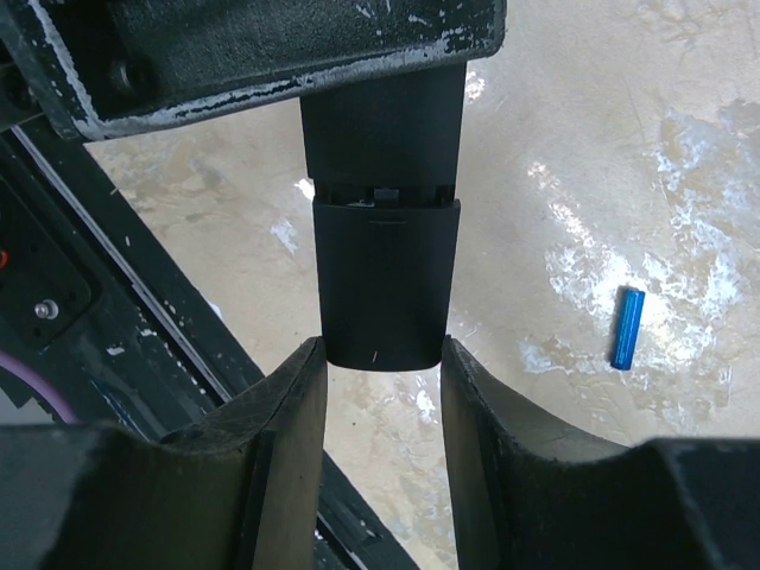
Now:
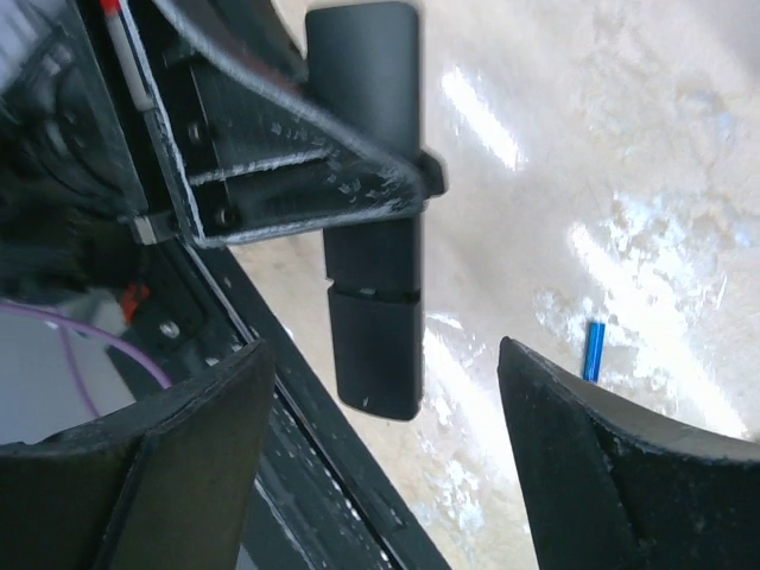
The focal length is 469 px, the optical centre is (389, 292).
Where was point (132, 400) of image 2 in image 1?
[10, 401]
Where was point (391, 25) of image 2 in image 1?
out of view
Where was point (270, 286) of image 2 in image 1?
[184, 246]
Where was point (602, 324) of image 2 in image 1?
[641, 292]
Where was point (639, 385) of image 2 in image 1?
[682, 369]
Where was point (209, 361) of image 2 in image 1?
[111, 351]
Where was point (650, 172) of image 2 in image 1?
[719, 77]
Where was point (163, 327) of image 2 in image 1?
[35, 306]
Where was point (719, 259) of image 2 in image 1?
out of view
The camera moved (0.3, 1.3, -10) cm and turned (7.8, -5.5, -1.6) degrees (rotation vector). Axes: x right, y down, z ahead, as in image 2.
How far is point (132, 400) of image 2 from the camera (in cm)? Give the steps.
Match in image 1: (10, 401)
Lens distortion: small
Corrected for the turn = (10, 401) rotated by (-7.8, 5.5, 1.6) degrees = (63, 451)
Parallax in x = 63 − 132 = -69 px
Pixels from centre = 63 − 389 = -326 px
Depth = (focal length × move right − pixels from centre × move ahead) ÷ parallax = (469 × 0.3 − (-326) × (-10)) ÷ (-69) = (140.7 − 3260) ÷ (-69) = -3119.3 ÷ (-69) = 45.2 cm
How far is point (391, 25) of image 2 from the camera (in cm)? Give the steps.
Match in image 1: out of view, so can't triangulate
Depth by eye ≈ 13.7 cm
